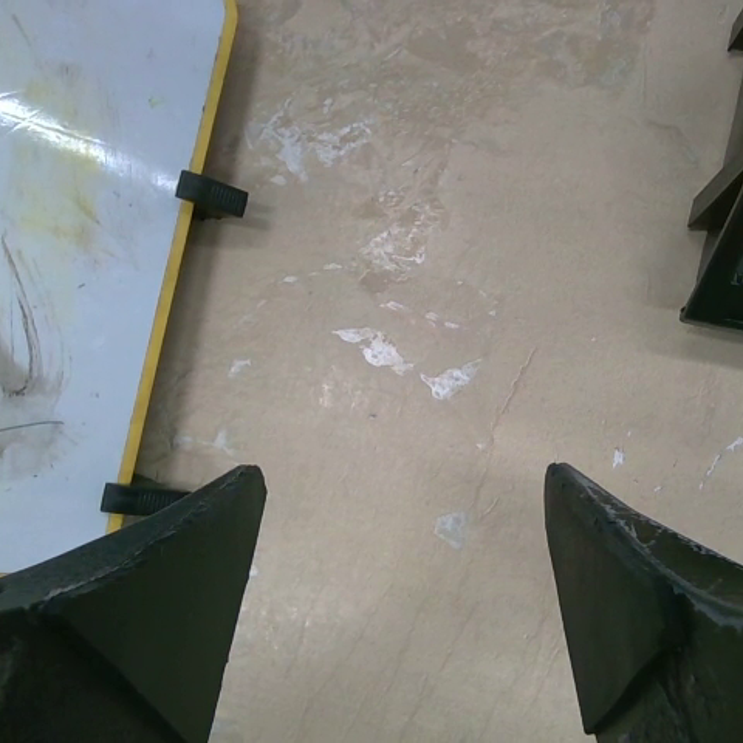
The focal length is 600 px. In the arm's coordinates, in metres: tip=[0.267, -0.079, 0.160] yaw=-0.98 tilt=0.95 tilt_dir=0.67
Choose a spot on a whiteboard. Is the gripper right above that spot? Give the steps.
Whiteboard: pixel (67, 101)
Going straight down, the gripper lands at: (448, 463)
Gap right in the image ≈ -0.164 m
Gap up in the image ≈ 0.158 m
Image right, in the arm's axes = (cos(yaw), sin(yaw)) = (cos(-0.98), sin(-0.98)) = (0.557, -0.830)
Image up, in the arm's axes = (-sin(yaw), cos(yaw)) = (0.830, 0.557)
Move = gap right × image right + gap up × image up = -0.164 × (0.557, -0.830) + 0.158 × (0.830, 0.557) = (0.040, 0.224) m
Target = tip + move = (0.267, -0.079) + (0.040, 0.224) = (0.307, 0.145) m
Distance to move = √(0.040² + 0.224²) = 0.228 m
Lined up (within 0.02 m)? 0.228 ≥ 0.02, so no
